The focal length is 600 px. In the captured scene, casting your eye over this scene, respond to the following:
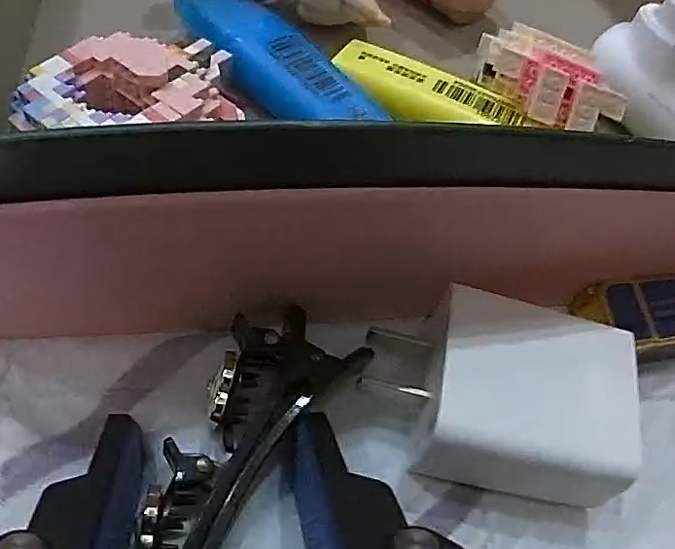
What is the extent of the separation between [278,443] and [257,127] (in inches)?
2.46

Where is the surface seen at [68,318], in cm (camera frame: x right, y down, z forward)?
(-5.7, 1.0, 11.8)

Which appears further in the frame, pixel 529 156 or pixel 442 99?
pixel 442 99

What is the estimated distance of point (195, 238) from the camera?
10.7 cm

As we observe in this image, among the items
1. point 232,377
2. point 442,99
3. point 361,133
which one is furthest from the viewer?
point 442,99

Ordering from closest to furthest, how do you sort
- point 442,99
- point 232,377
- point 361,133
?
point 361,133, point 232,377, point 442,99

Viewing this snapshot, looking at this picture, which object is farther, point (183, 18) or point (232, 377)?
point (183, 18)

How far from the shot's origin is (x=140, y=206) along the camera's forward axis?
0.097m

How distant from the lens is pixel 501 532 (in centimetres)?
12.0

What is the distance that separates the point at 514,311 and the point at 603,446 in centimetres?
3.6

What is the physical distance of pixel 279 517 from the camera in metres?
0.112

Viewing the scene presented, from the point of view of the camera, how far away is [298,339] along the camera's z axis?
0.126 metres

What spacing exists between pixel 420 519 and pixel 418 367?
0.114 feet

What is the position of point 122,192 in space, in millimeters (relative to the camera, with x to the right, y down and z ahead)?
(-35, -14, 94)

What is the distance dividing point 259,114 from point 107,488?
11.5 cm

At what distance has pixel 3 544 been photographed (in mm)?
67

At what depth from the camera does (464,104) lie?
0.170 m

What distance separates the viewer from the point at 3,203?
9.0 centimetres

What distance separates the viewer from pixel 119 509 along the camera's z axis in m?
0.087

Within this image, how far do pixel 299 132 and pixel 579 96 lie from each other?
0.102 metres

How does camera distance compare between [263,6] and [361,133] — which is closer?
[361,133]

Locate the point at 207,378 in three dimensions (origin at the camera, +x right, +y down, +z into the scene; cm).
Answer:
(-2.8, 2.2, 12.6)

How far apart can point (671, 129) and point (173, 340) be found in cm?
17.6
